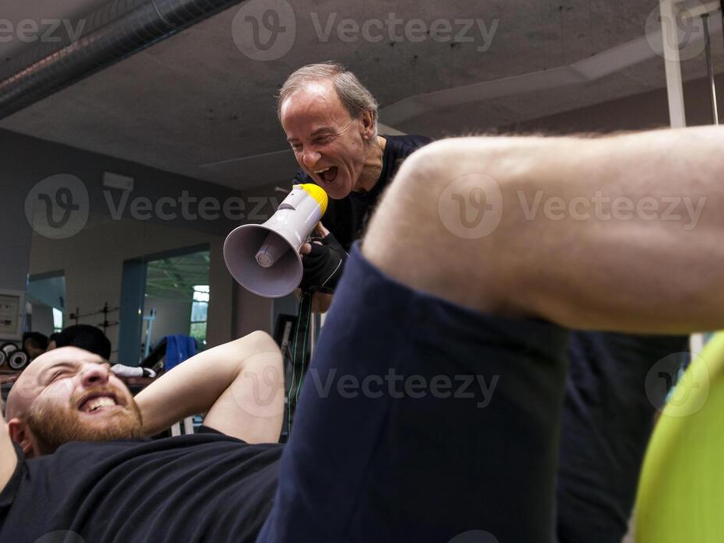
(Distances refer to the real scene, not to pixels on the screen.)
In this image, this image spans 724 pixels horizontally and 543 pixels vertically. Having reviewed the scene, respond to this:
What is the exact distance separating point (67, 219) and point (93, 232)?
2.46 meters

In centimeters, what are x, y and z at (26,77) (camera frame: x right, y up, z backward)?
(-243, 140, -537)

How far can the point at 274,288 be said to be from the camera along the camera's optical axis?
1846mm

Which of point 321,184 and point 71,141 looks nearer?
point 321,184

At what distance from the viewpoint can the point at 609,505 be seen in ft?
2.84

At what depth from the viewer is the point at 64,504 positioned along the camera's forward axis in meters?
1.10

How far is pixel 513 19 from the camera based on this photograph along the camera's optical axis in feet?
16.7

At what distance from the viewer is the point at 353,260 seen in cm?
64

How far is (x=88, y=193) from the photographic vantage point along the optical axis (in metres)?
7.94

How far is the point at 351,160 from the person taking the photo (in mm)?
2450

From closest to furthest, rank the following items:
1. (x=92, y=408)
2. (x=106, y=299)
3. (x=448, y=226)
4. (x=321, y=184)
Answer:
(x=448, y=226) → (x=92, y=408) → (x=321, y=184) → (x=106, y=299)

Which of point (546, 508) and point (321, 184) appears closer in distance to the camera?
point (546, 508)

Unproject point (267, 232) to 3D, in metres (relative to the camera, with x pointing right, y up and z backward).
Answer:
(-0.24, 0.10, -1.90)

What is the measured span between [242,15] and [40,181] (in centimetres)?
362

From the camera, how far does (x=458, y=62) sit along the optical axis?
18.9 ft

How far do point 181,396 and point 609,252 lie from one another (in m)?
1.38

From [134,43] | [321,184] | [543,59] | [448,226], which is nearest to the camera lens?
[448,226]

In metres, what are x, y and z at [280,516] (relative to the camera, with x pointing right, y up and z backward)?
(-0.07, -0.22, -0.69)

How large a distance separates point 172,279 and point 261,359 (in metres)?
11.1

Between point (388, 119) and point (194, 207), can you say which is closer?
point (388, 119)

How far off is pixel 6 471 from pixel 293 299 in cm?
750

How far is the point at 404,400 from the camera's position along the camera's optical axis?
23.3 inches

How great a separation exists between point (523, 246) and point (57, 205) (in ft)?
26.5
